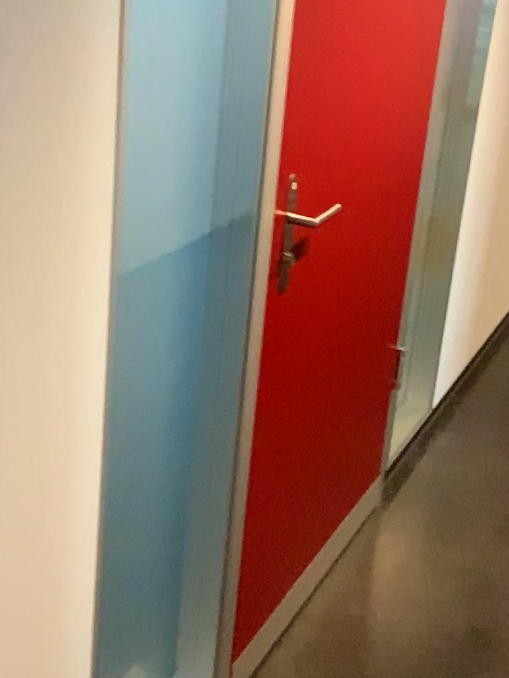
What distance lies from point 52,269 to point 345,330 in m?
1.31

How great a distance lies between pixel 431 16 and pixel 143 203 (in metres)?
1.07

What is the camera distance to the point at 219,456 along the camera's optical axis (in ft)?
6.57

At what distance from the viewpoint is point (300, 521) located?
250cm

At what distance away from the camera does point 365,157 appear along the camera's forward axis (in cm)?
231

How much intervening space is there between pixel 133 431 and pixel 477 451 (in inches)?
72.6

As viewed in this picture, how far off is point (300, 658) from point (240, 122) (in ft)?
4.16

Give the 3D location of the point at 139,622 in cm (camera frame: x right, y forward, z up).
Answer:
(-21, 201, -52)

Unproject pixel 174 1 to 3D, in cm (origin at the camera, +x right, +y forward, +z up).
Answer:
(-12, 158, 51)

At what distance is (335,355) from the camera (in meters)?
2.48

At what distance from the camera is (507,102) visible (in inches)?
139

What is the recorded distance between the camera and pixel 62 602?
154 centimetres

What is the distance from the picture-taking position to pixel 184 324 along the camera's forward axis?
1.86 m

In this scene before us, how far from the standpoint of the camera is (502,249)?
4.11 meters

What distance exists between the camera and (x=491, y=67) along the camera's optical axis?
10.6ft

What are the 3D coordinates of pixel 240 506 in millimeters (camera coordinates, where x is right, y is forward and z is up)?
(-28, 2091, -322)
